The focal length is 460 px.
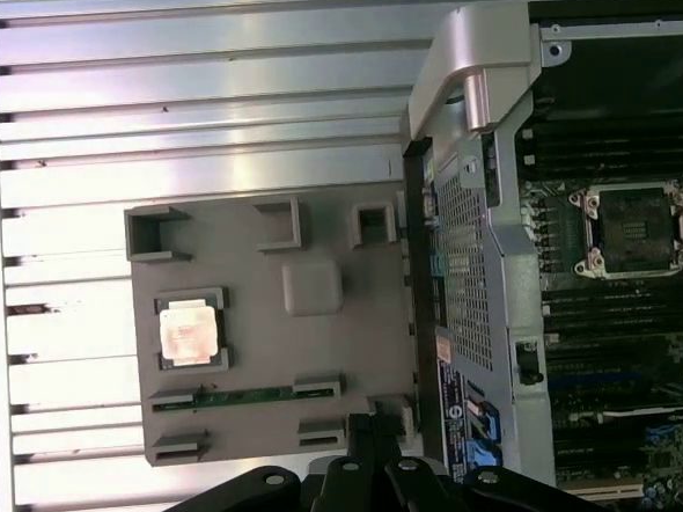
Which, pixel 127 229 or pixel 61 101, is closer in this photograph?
pixel 127 229

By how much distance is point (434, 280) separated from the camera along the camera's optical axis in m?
0.349

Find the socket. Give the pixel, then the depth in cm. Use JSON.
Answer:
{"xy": [634, 231], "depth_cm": 36.1}

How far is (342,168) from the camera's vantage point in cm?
37.9

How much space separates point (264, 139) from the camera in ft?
1.247

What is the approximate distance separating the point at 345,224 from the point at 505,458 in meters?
0.210

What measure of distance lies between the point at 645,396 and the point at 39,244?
1.537ft

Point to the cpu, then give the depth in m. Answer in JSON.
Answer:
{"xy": [191, 330], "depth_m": 0.350}

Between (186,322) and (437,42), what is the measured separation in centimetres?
25.9

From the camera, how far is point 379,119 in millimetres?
382

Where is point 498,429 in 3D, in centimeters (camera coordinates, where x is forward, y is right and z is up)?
(22.5, 7.8, -8.6)

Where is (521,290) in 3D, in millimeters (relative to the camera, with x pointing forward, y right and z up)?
(208, 82, -16)

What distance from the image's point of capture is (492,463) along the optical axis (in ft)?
0.757

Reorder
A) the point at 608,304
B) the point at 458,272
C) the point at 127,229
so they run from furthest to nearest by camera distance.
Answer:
the point at 608,304 → the point at 127,229 → the point at 458,272

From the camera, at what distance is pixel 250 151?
37.9cm

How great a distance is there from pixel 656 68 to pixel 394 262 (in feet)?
0.694

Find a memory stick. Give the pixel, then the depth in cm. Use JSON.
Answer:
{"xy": [247, 395], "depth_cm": 35.9}

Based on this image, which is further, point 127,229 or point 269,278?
point 269,278

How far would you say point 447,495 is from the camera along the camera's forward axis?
0.103 metres

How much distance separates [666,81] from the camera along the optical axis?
0.296 m
